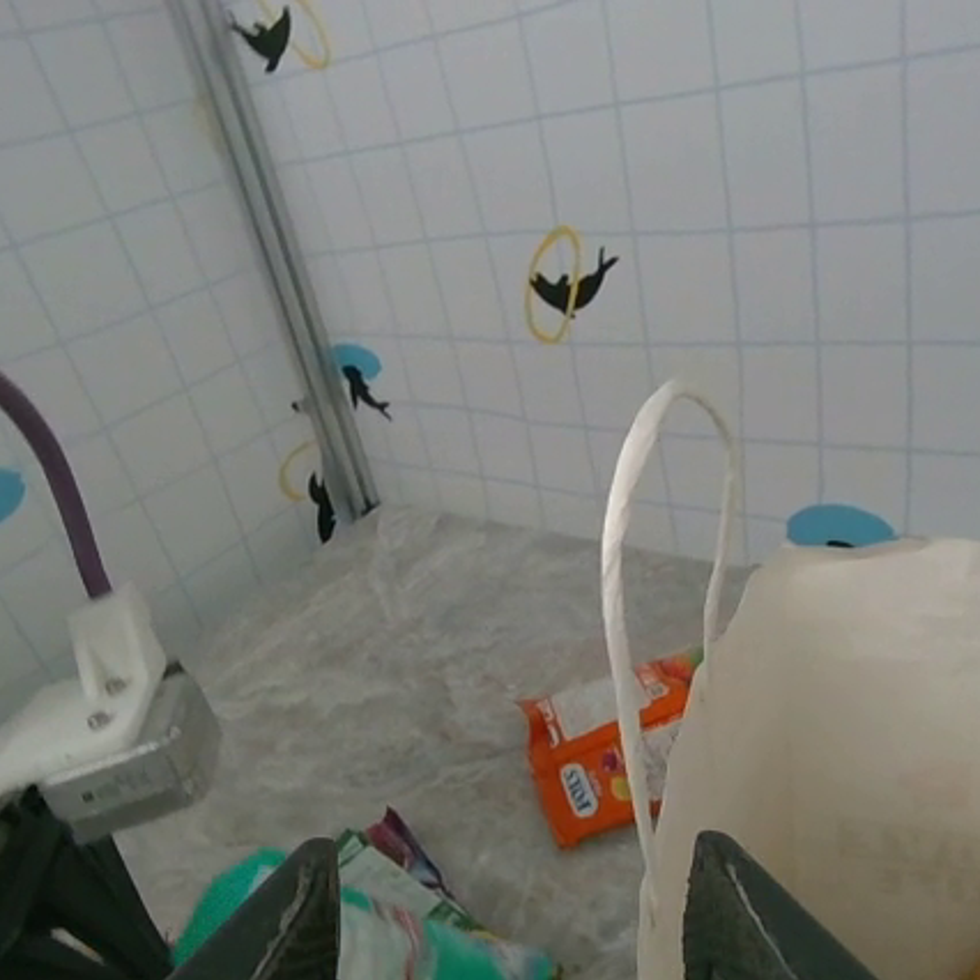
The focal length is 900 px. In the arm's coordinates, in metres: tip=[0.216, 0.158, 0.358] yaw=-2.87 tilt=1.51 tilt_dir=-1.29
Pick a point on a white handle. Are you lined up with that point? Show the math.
White handle: at (638, 447)
Going straight down, the gripper lands: below the image
Gap right in the image ≈ 0.025 m
Gap up in the image ≈ 0.089 m
Image right, in the arm's axes = (cos(yaw), sin(yaw)) = (cos(-2.87), sin(-2.87)) = (-0.963, -0.268)
Image up, in the arm's axes = (-sin(yaw), cos(yaw)) = (0.268, -0.963)
Move = gap right × image right + gap up × image up = 0.025 × (-0.963, -0.268) + 0.089 × (0.268, -0.963) = (0.000, -0.092) m
Goal = tip + move = (0.216, 0.158) + (0.000, -0.092) = (0.216, 0.066) m
Length of the move = √(0.000² + (-0.092)²) = 0.092 m
Lined up (within 0.02 m)? 0.092 ≥ 0.02, so no
